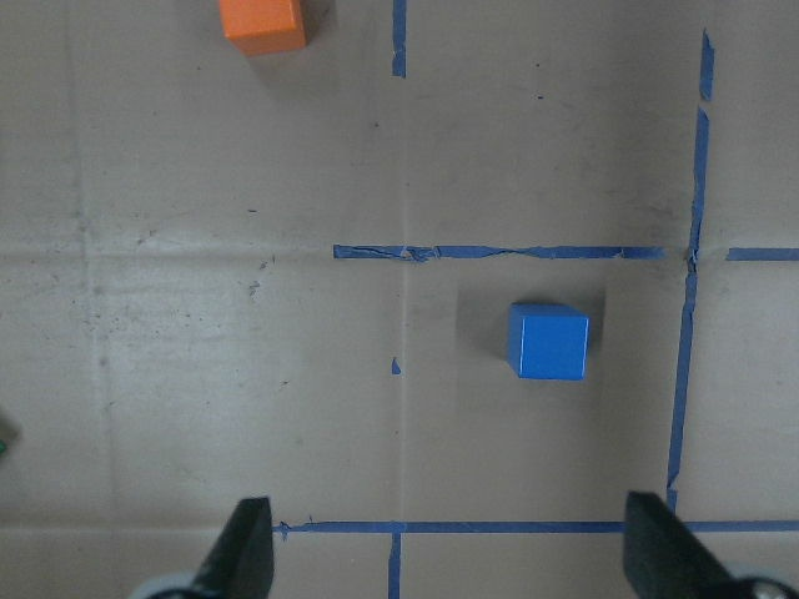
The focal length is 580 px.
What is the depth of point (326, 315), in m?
0.473
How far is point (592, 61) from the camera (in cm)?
44.1
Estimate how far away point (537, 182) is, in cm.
45.6
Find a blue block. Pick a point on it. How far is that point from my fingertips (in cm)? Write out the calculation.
Where the fingertips would meet: pixel (444, 508), depth ≈ 16.0 cm
Blue block: pixel (547, 336), depth ≈ 42.2 cm
Ahead = object depth - fingertip depth = 42.2 - 16.0 = 26.2 cm
Right of the fingertips ≈ 9.4 cm
Down from the fingertips ≈ -3.1 cm
Distance = √(ahead² + right² + down²) = √(26.2² + 9.4² + (-3.1)²) = 28.0 cm
